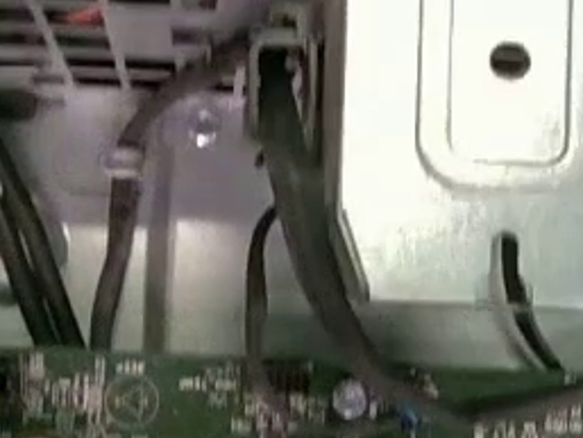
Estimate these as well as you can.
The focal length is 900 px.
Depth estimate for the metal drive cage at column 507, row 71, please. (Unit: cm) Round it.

about 14 cm

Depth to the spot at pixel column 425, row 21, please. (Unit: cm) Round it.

about 14 cm

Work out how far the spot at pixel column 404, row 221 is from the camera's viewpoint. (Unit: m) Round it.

about 0.13 m

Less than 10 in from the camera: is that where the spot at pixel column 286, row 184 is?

yes

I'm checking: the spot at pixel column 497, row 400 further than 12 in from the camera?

no

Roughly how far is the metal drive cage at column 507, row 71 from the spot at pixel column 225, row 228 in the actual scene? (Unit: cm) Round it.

about 10 cm

